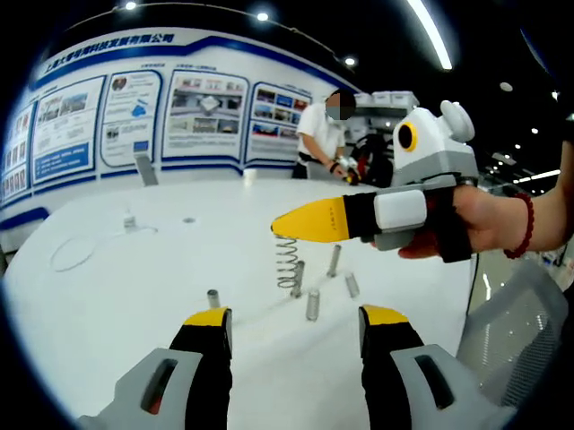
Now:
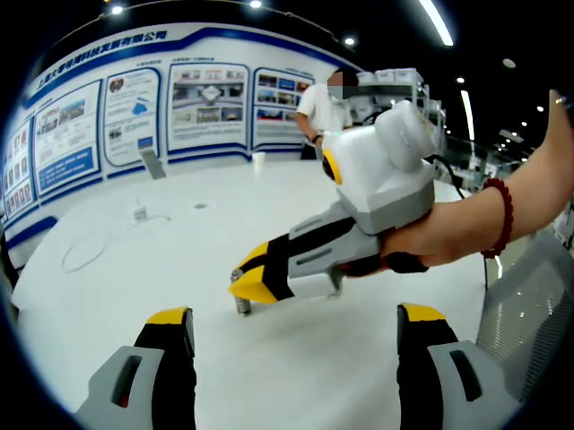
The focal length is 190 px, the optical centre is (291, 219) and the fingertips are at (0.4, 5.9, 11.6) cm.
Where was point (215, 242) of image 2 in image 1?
[200, 259]
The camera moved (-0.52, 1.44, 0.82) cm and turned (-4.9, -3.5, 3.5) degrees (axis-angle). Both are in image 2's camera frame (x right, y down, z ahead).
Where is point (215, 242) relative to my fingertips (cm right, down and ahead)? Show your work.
In image 1: (200, 259)
Lens distortion: small
Without the rotation = (200, 259) rotated by (4.9, 3.5, -3.5) degrees = (217, 246)
Disparity in y = 246 - 242 = 4 px, too small to triangulate
Depth by eye ≈ 31.9 cm
Right of the camera ≈ -13.6 cm
Down from the camera ≈ 4.1 cm
Offset = (right, down, depth) - fingertips = (-13.6, 4.1, 31.9) - (0.4, 5.9, 11.6) = (-14.0, -1.8, 20.3) cm
Between the fingers? no
